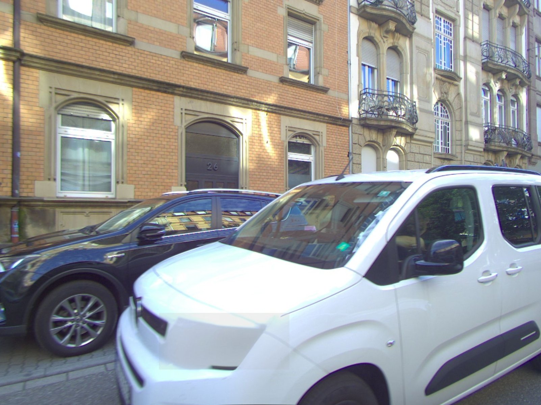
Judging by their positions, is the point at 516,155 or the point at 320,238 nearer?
the point at 320,238

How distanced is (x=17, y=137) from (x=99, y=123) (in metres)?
1.67

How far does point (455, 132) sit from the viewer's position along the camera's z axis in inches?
570

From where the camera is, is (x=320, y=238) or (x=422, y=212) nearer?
(x=422, y=212)

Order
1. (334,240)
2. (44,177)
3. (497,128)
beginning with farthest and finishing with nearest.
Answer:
(497,128)
(44,177)
(334,240)

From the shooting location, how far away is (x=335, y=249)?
3462mm

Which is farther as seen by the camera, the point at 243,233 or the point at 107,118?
the point at 107,118

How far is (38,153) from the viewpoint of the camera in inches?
247

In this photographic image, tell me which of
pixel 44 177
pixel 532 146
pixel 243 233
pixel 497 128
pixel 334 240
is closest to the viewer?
pixel 243 233

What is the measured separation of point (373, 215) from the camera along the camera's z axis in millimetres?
2003

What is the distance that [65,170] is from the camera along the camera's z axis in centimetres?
700

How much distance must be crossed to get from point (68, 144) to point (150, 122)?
1.78 m

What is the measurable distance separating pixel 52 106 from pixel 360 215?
6.44 metres

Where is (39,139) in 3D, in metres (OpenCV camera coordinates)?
(-4.46, -1.17, 6.30)

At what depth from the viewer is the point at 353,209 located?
3.34 meters

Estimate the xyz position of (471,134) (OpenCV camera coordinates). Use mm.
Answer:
(8747, -2821, 14726)

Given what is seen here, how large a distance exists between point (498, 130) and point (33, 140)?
18321 mm

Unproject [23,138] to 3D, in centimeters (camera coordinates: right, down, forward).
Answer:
(-465, -115, 615)

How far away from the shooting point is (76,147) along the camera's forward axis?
7.16m

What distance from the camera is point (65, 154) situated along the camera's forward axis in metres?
7.06

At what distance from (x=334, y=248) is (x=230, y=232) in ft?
3.69

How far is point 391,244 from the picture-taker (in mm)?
2262

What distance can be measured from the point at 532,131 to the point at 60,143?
71.7 ft
